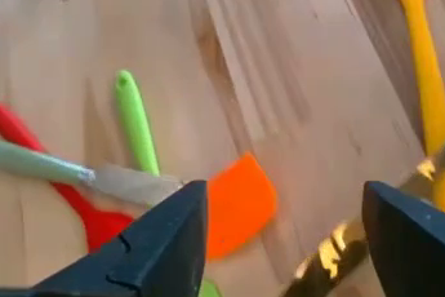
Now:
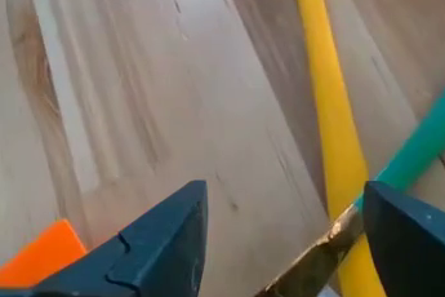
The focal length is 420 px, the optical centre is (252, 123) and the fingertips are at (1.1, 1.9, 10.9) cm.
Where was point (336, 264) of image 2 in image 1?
[431, 184]
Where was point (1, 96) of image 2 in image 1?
[192, 77]
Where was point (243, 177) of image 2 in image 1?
[364, 130]
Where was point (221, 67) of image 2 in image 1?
[348, 57]
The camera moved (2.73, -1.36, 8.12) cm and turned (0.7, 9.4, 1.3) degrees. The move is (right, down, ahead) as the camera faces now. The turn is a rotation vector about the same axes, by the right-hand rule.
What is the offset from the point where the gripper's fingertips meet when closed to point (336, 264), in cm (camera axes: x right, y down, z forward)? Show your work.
In image 1: (431, 184)
Lens distortion: small
With the camera's turn undone = (431, 184) rotated by (-0.7, -9.4, -1.3) degrees = (356, 183)
Disparity in y = 183 - 264 = -81 px
Pixels from centre = 183 - 123 = 60 px
Depth = (focal length * move down - pixels from centre * move ahead) / disparity = (420 * (-1.36) - 60 * 8.12) / (-81) = (-571.2 - 487.2) / (-81) = -1058.4 / (-81) = 13.1 cm
Right of the camera = (x - centre x) * depth / focal length = (336 - 252) * 13.1 / 420 = 2.6 cm
Down from the camera = (y - centre y) * depth / focal length = (264 - 123) * 13.1 / 420 = 4.4 cm
Offset = (right, down, depth) - fingertips = (2.6, 4.4, 13.1) - (1.1, 1.9, 10.9) = (1.5, 2.5, 2.2) cm
Between the fingers? no
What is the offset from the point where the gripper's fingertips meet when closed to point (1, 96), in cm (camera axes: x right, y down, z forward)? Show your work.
In image 1: (192, 77)
Lens distortion: small
With the camera's turn undone = (192, 77) rotated by (-0.7, -9.4, -1.3) degrees = (118, 83)
Disparity in x = 118 - 1 = 117 px
Pixels from centre = 118 - 252 = -134 px
Depth = (focal length * move right - pixels from centre * move ahead) / disparity = (420 * 2.73 - (-134) * 8.12) / 117 = (1146.6 - (-1088.08)) / 117 = 2234.68 / 117 = 19.1 cm
Right of the camera = (x - centre x) * depth / focal length = (1 - 252) * 19.1 / 420 = -11.4 cm
Down from the camera = (y - centre y) * depth / focal length = (96 - 123) * 19.1 / 420 = -1.2 cm
Offset = (right, down, depth) - fingertips = (-11.4, -1.2, 19.1) - (1.1, 1.9, 10.9) = (-12.5, -3.1, 8.2) cm
Between the fingers? no
